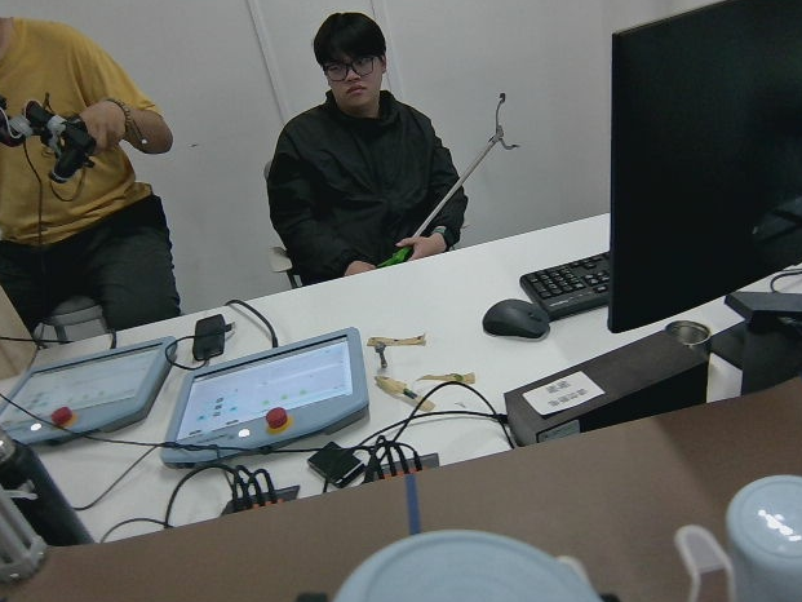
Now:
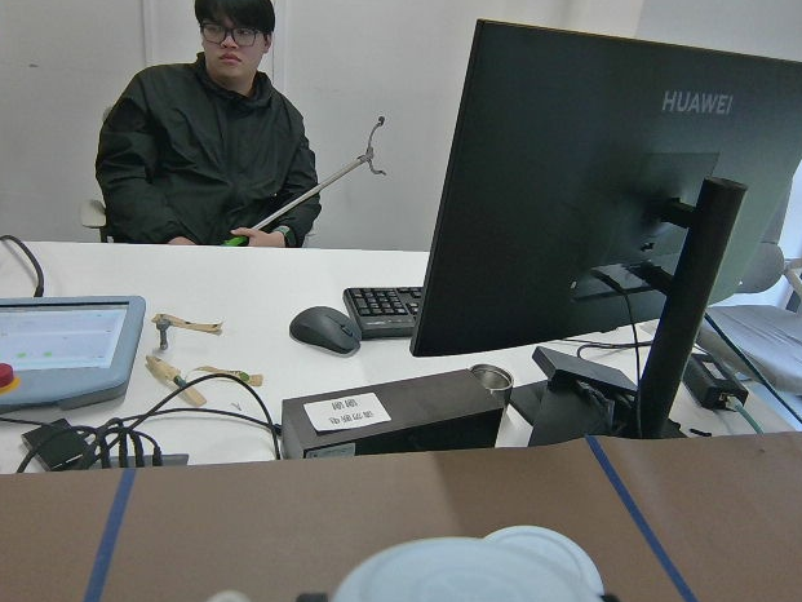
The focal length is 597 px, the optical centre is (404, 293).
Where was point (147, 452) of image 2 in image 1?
[409, 457]
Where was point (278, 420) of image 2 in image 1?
[501, 410]
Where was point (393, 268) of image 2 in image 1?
[558, 243]
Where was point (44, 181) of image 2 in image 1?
[226, 238]
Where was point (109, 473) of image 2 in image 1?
[395, 481]
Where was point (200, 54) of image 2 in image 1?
[329, 93]
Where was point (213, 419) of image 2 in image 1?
[445, 419]
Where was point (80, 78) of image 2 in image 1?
[232, 143]
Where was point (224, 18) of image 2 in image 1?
[342, 56]
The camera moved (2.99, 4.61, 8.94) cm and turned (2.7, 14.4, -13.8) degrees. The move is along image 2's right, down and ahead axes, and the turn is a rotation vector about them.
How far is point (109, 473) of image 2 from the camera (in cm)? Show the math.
Match in image 1: (395, 481)
Lens distortion: small
Corrected for the turn = (395, 481) rotated by (-2.7, -14.4, 13.8) degrees = (189, 495)
Shift in x = 189 - 109 = 80 px
Pixels from centre = 189 - 404 = -215 px
Depth = (focal length * move right - pixels from centre * move ahead) / shift = (597 * 2.99 - (-215) * 8.94) / 80 = (1785.03 - (-1922.1)) / 80 = 3707.13 / 80 = 46.3 cm
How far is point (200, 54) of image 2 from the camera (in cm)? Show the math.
Match in image 1: (329, 93)
Lens distortion: small
Corrected for the turn = (329, 93) rotated by (-2.7, -14.4, 13.8) degrees = (222, 83)
Shift in y = 83 - 54 = 29 px
Pixels from centre = 83 - 293 = -210 px
Depth = (focal length * move down - pixels from centre * move ahead) / shift = (597 * 4.61 - (-210) * 8.94) / 29 = (2752.17 - (-1877.4)) / 29 = 4629.57 / 29 = 159.6 cm
